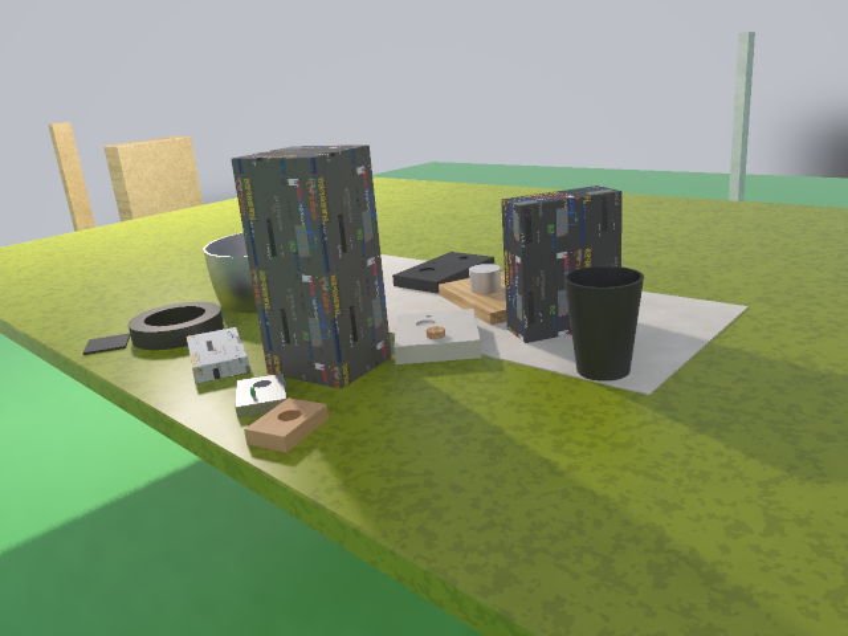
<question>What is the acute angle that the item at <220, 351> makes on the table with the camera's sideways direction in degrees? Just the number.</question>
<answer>69</answer>
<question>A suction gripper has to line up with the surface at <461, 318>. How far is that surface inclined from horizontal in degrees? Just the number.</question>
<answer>0</answer>
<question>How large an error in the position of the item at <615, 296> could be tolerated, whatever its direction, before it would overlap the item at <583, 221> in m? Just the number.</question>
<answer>0.064</answer>
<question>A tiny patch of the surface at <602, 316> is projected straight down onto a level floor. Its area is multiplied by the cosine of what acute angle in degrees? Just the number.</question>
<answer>83</answer>
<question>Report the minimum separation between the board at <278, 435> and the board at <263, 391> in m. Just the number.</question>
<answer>0.006</answer>
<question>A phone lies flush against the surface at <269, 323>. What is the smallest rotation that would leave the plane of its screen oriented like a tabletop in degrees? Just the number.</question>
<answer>90</answer>
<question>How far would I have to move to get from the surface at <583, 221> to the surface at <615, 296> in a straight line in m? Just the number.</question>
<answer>0.147</answer>
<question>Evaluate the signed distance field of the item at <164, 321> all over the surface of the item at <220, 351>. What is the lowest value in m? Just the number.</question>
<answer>0.020</answer>
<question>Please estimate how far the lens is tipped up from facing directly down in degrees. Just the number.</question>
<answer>71</answer>
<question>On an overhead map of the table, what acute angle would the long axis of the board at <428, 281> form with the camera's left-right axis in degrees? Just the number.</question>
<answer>51</answer>
